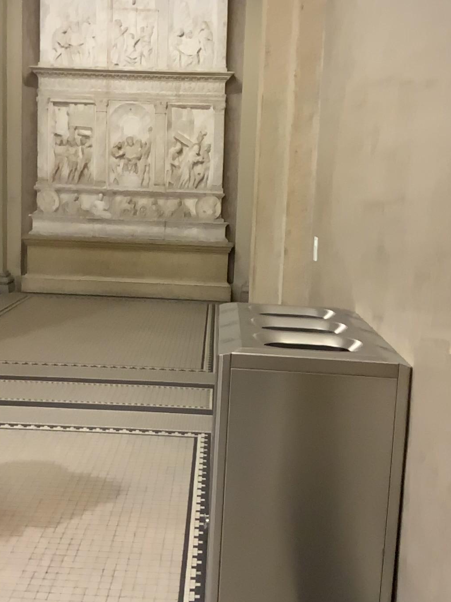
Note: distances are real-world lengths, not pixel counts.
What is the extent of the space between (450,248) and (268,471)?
871 millimetres

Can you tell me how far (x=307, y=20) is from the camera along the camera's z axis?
14.2 ft

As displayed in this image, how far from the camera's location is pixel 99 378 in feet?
15.9

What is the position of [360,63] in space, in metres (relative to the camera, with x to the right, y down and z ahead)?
(0.59, -1.03, 3.06)

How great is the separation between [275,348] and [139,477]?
5.41 feet

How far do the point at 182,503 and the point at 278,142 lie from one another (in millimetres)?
2390

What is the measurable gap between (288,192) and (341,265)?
120cm

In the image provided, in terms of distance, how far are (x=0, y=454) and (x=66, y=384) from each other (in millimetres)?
1046

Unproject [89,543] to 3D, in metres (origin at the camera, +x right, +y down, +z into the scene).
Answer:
(-0.56, 1.00, 2.97)

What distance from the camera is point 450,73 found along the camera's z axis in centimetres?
185

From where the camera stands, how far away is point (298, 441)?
2188 mm

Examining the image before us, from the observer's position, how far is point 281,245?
4.53m

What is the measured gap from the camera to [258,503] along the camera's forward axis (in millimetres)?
2216

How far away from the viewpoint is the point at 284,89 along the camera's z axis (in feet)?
14.9

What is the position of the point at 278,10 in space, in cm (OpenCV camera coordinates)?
(35, -193, 463)

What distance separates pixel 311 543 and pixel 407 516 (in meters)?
0.31

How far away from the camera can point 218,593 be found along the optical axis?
2262 millimetres

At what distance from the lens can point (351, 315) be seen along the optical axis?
3100 millimetres
